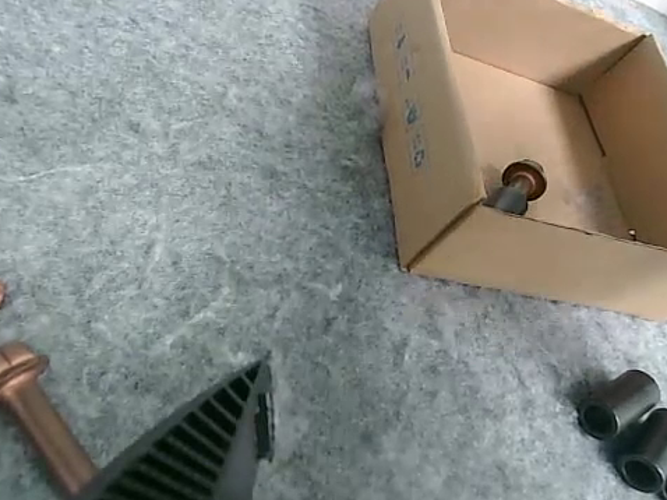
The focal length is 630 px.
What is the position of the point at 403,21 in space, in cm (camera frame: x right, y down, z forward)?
(3.2, -10.5, 29.6)

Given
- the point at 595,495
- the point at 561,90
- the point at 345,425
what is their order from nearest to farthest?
the point at 345,425 < the point at 595,495 < the point at 561,90

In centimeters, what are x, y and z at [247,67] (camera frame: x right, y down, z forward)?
(-3.8, -8.0, 28.1)

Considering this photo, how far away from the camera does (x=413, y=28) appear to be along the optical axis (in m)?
0.286

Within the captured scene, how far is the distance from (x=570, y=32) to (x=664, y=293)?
0.503 ft

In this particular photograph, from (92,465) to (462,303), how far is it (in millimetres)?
158

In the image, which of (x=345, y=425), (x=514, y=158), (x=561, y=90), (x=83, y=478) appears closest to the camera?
(x=83, y=478)

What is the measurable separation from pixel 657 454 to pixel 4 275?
0.242m

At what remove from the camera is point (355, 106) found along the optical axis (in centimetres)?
29.9

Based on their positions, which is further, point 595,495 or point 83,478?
point 595,495

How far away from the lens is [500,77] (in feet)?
1.203

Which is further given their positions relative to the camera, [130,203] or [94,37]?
[94,37]

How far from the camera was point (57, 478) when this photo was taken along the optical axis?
6.17 inches

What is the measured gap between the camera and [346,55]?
31.8 cm

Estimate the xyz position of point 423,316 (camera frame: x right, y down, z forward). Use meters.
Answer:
(0.035, 0.026, 0.248)

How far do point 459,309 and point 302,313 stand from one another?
72 mm

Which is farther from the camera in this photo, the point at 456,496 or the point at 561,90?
the point at 561,90

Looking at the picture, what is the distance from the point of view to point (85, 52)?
244 mm

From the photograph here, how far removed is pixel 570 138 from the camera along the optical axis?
365 mm

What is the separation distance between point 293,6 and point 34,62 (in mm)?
137

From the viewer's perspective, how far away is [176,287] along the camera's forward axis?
0.675 ft

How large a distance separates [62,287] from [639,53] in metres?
0.326

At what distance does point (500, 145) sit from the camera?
33.3 centimetres
